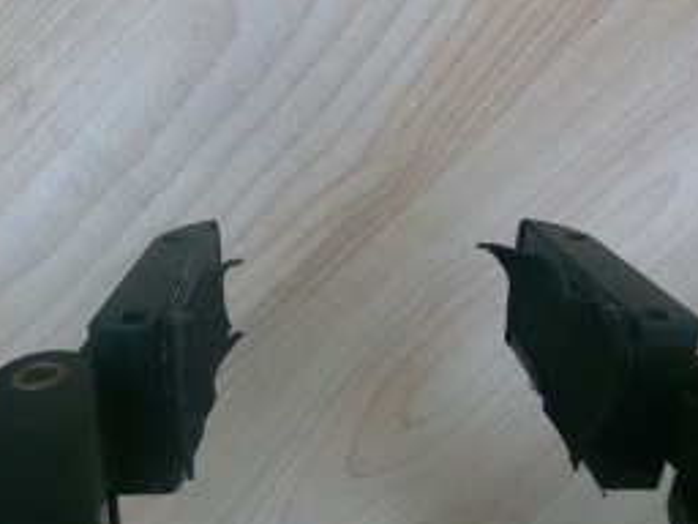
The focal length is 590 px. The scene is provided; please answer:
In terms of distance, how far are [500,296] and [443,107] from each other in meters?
0.057

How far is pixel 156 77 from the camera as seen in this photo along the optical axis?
174 mm

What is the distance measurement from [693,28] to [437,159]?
0.266 ft

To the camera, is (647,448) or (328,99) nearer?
(647,448)

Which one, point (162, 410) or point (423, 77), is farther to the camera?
point (423, 77)

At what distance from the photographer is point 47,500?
2.12 inches

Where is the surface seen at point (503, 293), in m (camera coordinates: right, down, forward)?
(0.045, 0.009, 0.173)

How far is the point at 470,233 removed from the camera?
173mm

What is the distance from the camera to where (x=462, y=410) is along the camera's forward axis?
0.566ft

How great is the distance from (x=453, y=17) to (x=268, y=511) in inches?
6.07

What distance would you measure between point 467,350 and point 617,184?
0.064 meters

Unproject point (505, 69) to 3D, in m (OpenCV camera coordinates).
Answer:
(0.045, -0.055, 0.172)

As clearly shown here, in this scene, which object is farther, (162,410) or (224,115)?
(224,115)

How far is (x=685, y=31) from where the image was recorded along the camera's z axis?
172 mm

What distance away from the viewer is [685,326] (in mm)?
75

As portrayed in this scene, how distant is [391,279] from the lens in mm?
173

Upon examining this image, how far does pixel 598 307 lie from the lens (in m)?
0.084

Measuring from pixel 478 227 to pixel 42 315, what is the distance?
0.434 ft

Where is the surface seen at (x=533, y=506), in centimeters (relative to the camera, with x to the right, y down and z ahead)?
(5.4, 7.2, 17.3)

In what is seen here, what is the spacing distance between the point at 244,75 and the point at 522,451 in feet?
0.448

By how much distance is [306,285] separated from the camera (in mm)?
173
